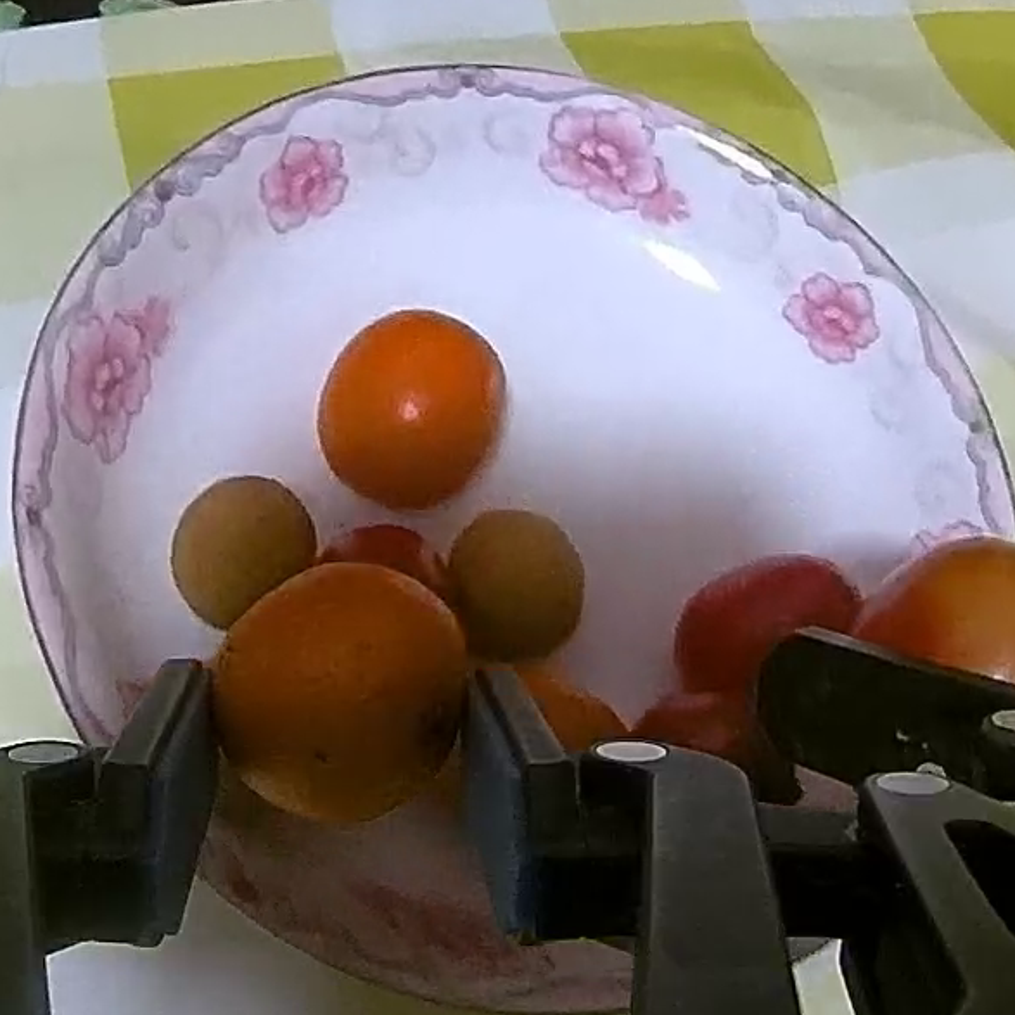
Starting at the small orange fruit seen at (x=417, y=395) in the picture, which direction, right or left, leads horizontally to the tomato seen at (x=974, y=606)?
A: right B: left
A

If crop_x is updated from the small orange fruit seen at (x=417, y=395)'s center x to the tomato seen at (x=974, y=606)'s center x, does the crop move toward the right or left?
A: left B: right
B

